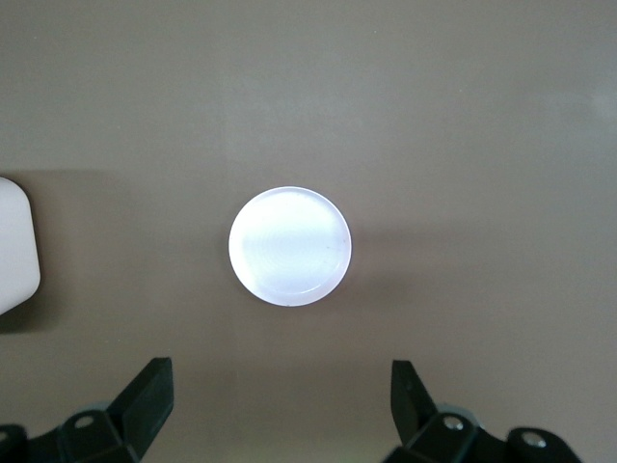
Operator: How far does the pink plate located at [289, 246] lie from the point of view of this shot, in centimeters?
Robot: 58 cm
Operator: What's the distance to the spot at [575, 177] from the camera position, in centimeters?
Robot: 56 cm
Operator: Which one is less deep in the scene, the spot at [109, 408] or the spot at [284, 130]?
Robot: The spot at [109, 408]
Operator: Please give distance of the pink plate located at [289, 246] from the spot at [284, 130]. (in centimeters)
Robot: 17 cm
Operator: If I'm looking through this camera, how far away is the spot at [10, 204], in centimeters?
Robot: 52 cm
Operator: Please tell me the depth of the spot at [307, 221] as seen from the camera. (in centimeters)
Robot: 57 cm
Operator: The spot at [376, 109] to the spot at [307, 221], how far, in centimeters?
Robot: 20 cm
